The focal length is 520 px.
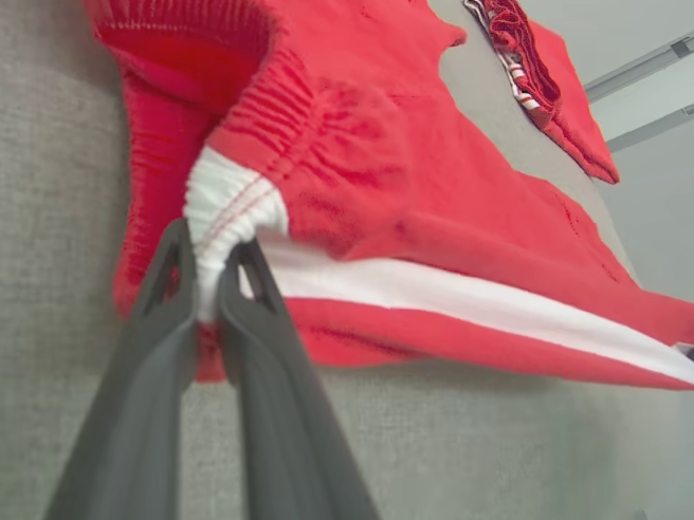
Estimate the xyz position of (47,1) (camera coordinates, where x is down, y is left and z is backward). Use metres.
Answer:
(-0.076, 0.087, -0.131)

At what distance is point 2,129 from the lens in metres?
0.12

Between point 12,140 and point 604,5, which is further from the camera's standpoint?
point 604,5

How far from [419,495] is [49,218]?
6.57 inches

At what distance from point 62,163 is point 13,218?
0.02 m

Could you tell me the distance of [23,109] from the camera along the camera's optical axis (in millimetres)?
120

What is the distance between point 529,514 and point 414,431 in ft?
0.29

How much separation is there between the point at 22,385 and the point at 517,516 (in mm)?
226

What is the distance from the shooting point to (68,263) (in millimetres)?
124

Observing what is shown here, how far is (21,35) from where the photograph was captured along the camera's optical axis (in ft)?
0.40

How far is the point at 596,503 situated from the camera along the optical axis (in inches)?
12.95

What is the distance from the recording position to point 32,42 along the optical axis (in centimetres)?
12.5

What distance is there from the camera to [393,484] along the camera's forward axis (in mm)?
202

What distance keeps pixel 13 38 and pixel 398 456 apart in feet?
0.63

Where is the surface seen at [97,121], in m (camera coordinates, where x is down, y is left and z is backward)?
(-0.040, 0.071, -0.137)

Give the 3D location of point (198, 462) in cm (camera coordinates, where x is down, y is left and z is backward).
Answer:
(5.5, 4.0, -14.1)

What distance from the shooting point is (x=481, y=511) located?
243 mm

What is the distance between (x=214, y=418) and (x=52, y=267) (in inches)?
2.47

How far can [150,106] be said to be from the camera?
0.15m
